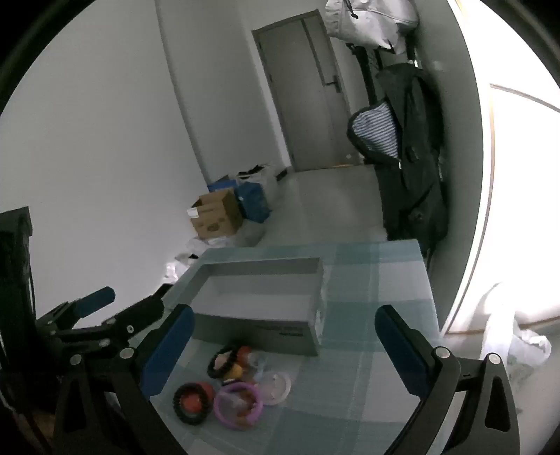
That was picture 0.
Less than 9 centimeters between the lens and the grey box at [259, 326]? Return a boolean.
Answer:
False
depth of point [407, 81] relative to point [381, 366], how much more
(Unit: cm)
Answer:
Estimated 13.8 centimeters.
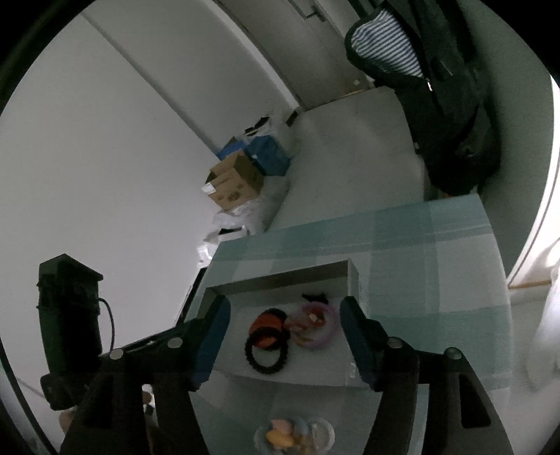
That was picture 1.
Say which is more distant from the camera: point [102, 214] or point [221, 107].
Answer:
Point [221, 107] sits farther back.
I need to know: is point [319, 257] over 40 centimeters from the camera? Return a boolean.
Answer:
False
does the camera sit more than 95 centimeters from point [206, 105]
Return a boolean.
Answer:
True
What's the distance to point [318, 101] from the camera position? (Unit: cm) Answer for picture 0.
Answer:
About 201.0 centimeters.
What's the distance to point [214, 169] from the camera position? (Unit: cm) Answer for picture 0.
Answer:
Around 149.4 centimeters.
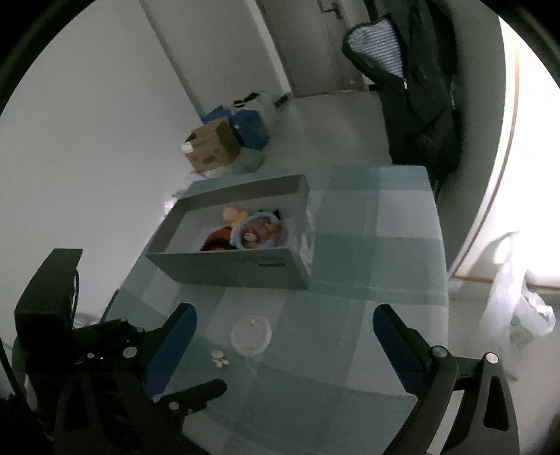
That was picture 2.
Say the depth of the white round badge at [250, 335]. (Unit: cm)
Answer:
Maybe 18.2 centimeters.
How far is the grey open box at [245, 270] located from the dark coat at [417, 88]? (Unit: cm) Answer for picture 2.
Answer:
Looks like 41.5 centimeters.
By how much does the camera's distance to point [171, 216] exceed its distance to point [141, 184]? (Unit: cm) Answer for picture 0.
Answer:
Point [171, 216] is farther by 19.6 centimeters.
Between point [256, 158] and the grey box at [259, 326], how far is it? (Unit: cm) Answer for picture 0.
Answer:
Around 204.6 centimeters.
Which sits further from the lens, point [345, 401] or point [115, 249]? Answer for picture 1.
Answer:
Point [115, 249], by depth.
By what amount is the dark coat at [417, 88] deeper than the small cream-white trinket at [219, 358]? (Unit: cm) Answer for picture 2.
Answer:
8.9 centimeters more distance.
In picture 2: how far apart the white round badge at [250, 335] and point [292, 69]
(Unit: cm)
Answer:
Roughly 261.0 centimeters.
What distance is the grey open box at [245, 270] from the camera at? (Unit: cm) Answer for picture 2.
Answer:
18.9 centimeters, roughly.
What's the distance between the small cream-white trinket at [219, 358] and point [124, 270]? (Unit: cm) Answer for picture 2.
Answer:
Approximately 104.9 centimeters.
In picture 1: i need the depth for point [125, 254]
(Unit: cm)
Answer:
Maybe 81.7 centimeters.
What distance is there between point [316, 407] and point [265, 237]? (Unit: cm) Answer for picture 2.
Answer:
Roughly 17.8 centimeters.
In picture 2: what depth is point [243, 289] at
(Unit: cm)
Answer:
About 21.9 centimeters from the camera.
